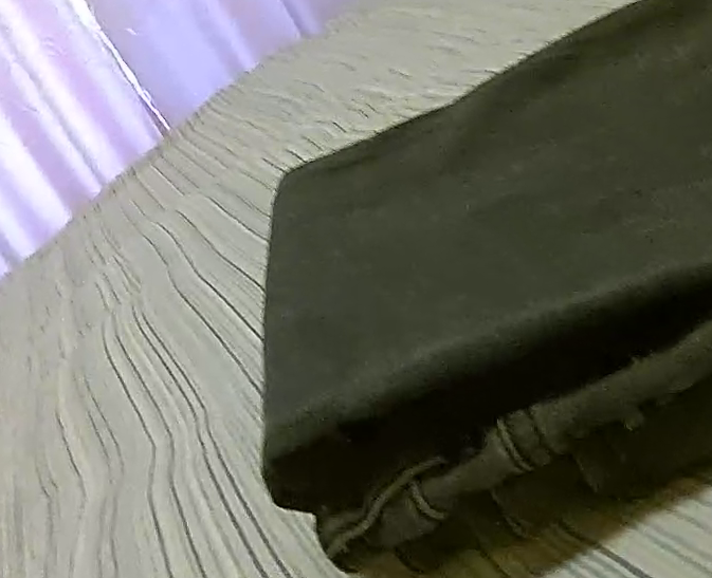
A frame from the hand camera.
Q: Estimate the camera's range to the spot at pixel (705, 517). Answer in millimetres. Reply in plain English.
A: The spot at pixel (705, 517) appears at a camera distance of 173 millimetres.
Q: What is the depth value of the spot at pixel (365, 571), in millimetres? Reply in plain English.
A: The distance between the lens and the spot at pixel (365, 571) is 226 millimetres.
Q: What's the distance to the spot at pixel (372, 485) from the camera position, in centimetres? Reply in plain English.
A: The z-distance from the camera to the spot at pixel (372, 485) is 20.4 centimetres.
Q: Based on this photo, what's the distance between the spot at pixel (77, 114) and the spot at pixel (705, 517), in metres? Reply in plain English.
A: The actual distance between the spot at pixel (77, 114) and the spot at pixel (705, 517) is close to 1.874 metres.
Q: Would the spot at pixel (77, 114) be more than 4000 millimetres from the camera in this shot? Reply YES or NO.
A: NO
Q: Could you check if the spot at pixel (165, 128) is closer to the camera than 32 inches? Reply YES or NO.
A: NO
